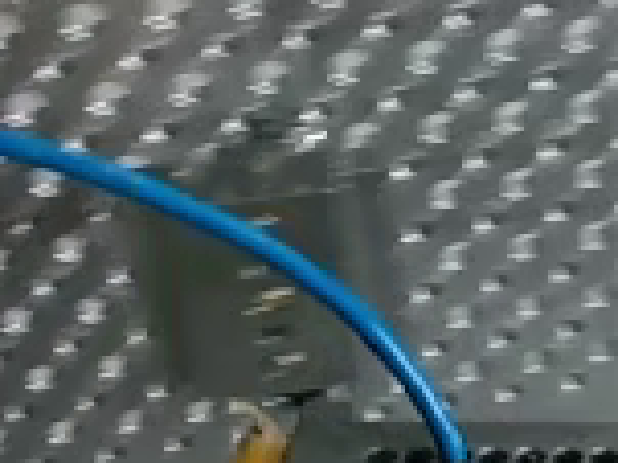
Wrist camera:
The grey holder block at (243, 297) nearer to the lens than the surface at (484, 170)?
yes
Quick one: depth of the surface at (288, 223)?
roughly 20.1 cm
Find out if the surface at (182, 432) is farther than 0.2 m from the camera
yes
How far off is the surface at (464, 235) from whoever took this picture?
roughly 33.5 cm
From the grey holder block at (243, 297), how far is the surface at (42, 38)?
roughly 12.6 cm
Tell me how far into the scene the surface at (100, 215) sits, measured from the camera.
roughly 33.2 cm
